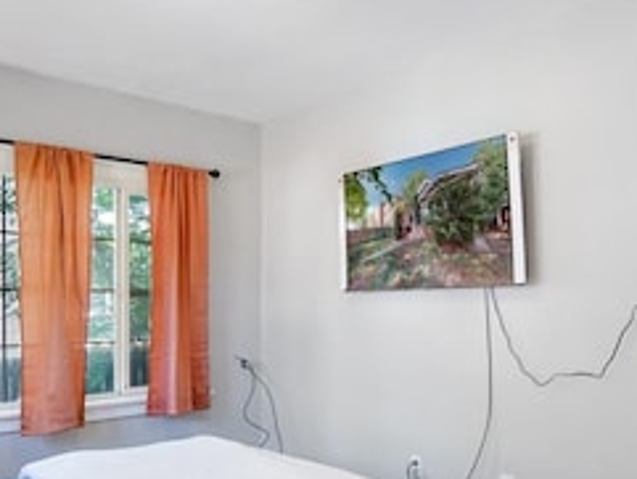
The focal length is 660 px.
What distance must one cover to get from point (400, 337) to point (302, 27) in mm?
1615

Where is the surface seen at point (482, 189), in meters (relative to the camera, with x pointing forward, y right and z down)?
(3.05, 0.76, -0.22)

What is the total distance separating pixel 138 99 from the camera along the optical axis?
3987 millimetres

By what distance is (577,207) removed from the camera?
2751mm

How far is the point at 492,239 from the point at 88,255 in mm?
2127

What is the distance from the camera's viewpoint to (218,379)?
13.7ft

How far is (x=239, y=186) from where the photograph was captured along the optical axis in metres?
4.40

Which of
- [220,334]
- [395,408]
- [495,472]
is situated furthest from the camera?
[220,334]

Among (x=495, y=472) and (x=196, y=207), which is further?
(x=196, y=207)

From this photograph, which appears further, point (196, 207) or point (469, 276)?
point (196, 207)

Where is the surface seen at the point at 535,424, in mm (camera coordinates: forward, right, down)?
(2819, 971, 834)

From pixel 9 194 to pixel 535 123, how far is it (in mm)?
2641

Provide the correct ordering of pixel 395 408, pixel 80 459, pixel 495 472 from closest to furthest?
pixel 80 459
pixel 495 472
pixel 395 408

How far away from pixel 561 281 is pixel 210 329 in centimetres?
225

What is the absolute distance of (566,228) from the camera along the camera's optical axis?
9.13 feet

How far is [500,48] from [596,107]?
574mm

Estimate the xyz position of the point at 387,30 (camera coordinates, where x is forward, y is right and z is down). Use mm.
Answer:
(3125, 323, -937)

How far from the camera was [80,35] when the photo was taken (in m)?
3.16

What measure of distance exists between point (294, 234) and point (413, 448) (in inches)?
61.4

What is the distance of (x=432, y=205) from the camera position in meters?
3.29

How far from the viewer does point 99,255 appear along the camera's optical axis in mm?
3797

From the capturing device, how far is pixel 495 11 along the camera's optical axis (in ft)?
9.61
